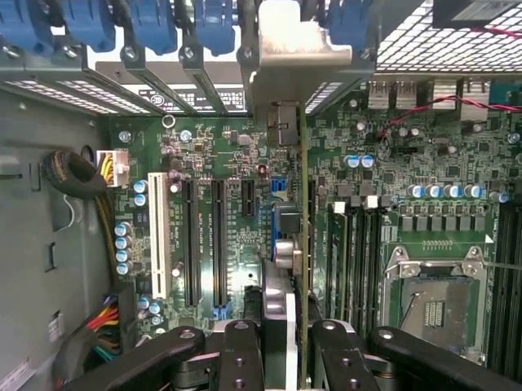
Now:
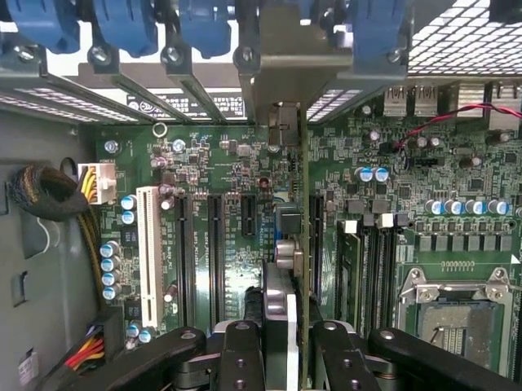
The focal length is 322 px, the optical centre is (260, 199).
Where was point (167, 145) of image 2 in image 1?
[175, 135]
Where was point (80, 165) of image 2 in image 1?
[99, 152]
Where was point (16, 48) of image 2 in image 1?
[65, 47]
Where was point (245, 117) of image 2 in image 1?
[245, 110]
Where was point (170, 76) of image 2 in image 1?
[186, 70]
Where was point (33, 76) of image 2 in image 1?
[77, 70]
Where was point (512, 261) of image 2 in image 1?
[486, 241]
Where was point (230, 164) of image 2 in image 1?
[231, 153]
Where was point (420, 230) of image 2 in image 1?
[403, 212]
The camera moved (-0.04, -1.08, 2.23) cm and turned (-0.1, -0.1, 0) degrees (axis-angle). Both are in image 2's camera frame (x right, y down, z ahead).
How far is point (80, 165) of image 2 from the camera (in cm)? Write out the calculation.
Match in image 1: (99, 152)
Lens distortion: small
Without the rotation = (99, 152) rotated by (0.1, 0.1, 0) degrees = (100, 151)
Disparity in x = 100 - 80 = 20 px
Pixels from centre = 100 - 260 = -160 px
Depth = (focal length * move right - pixels from centre * move ahead) / disparity = (322 * (-0.04) - (-160) * 2.23) / 20 = (-12.88 - (-356.8)) / 20 = 343.92 / 20 = 17.2 cm
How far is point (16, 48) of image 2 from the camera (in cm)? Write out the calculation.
Match in image 1: (65, 47)
Lens distortion: small
Without the rotation = (65, 47) rotated by (0.1, 0.1, 0) degrees = (66, 46)
Disparity in x = 66 - 16 = 50 px
Pixels from centre = 66 - 260 = -194 px
Depth = (focal length * move right - pixels from centre * move ahead) / disparity = (322 * (-0.04) - (-194) * 2.23) / 50 = (-12.88 - (-432.62)) / 50 = 419.74 / 50 = 8.4 cm
